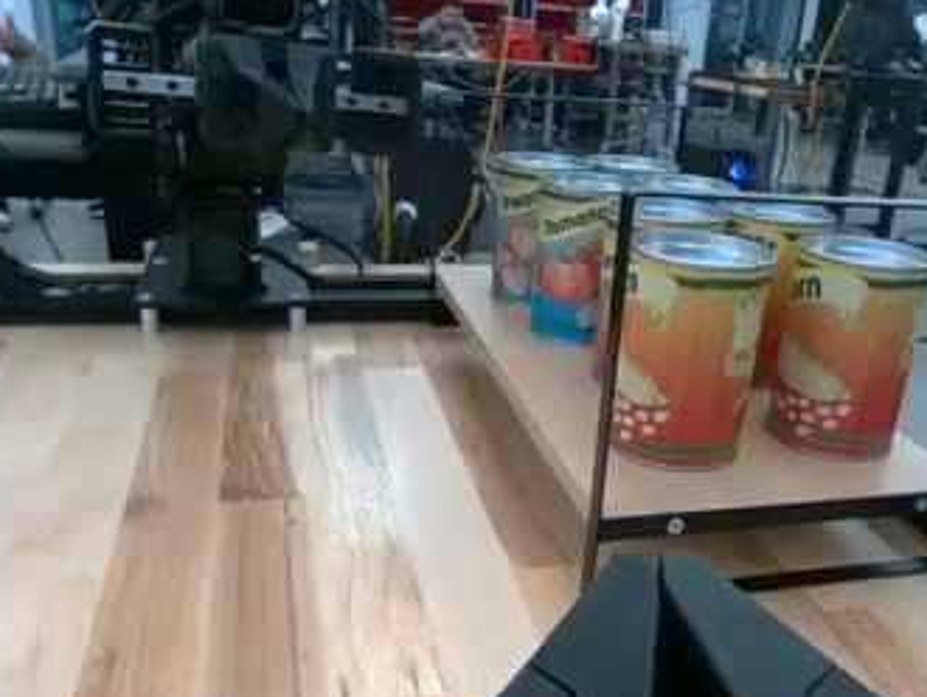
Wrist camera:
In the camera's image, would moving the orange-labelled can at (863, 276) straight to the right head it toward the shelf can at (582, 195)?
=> no
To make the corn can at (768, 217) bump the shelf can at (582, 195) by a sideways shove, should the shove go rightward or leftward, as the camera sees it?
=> leftward
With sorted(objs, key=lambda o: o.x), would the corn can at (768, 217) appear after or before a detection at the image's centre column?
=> after
